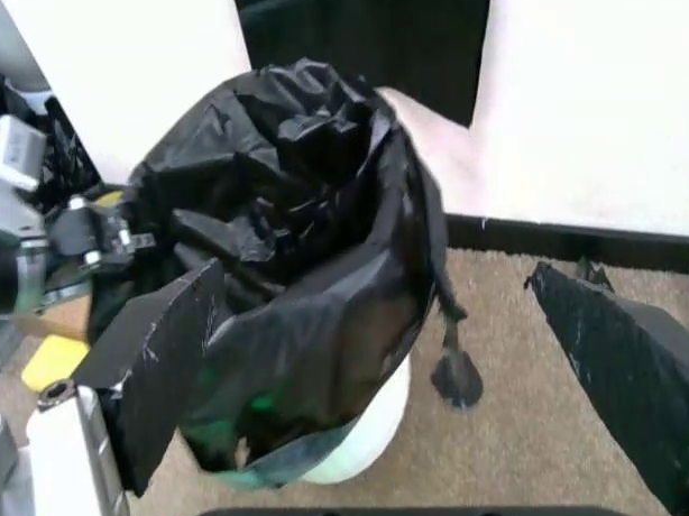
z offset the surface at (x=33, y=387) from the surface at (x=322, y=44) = 0.086 meters
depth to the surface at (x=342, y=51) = 0.467 meters
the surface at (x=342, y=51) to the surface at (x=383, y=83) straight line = 0.064 meters
